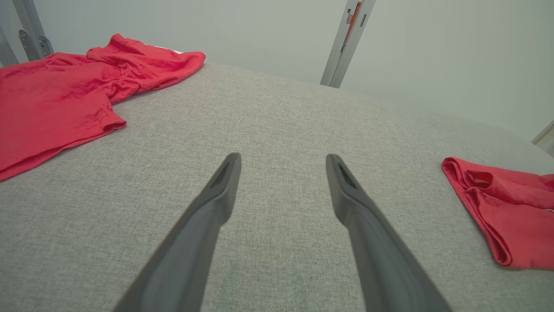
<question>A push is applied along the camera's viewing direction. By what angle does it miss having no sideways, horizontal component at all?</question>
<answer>44°</answer>
